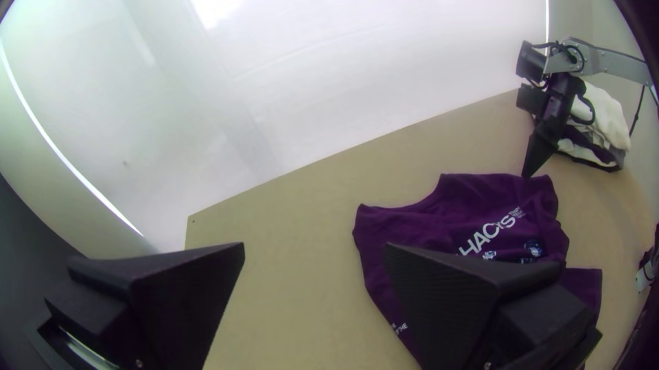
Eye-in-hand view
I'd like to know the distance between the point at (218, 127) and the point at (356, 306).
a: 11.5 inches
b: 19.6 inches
b
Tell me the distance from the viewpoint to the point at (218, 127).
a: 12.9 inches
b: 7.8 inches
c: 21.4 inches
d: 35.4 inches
c
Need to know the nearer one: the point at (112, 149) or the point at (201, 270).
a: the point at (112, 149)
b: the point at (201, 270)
b
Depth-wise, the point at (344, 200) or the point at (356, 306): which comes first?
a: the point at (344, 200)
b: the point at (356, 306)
b
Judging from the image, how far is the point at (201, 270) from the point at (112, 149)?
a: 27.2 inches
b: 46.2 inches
a
